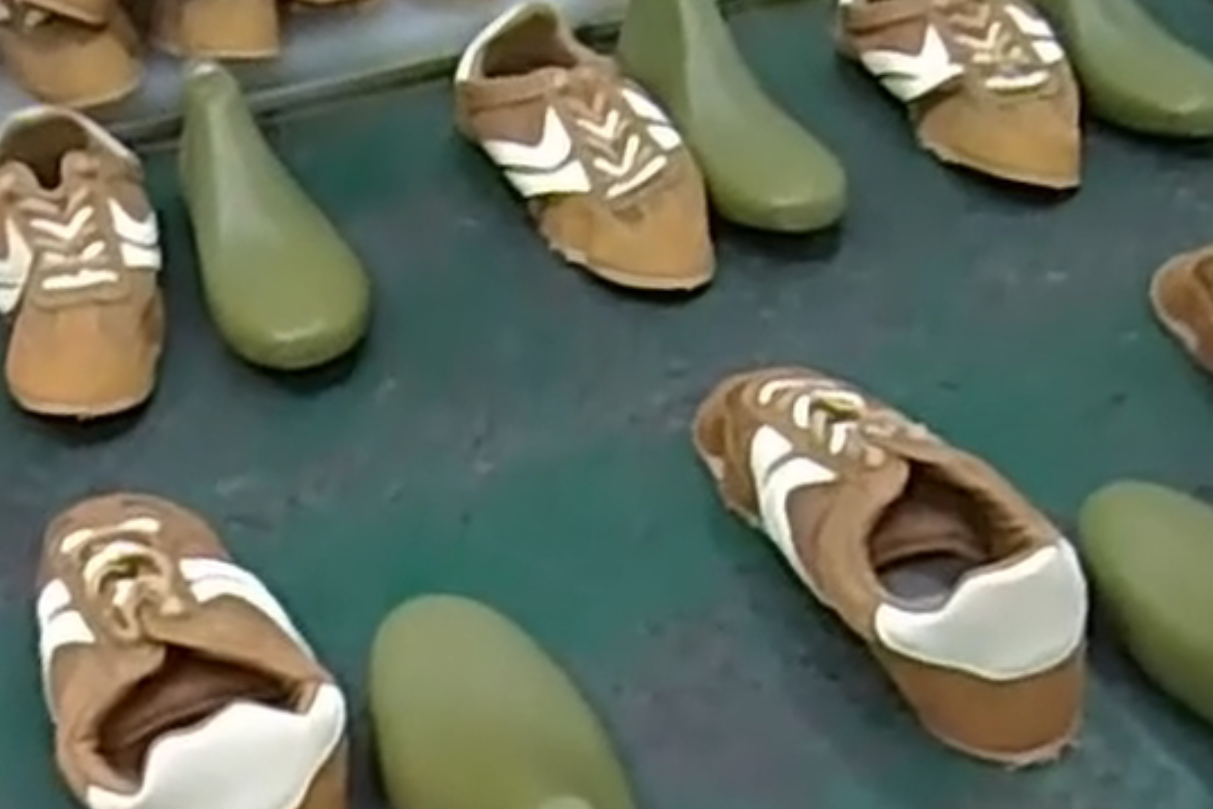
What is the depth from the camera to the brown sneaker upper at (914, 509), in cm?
72.6
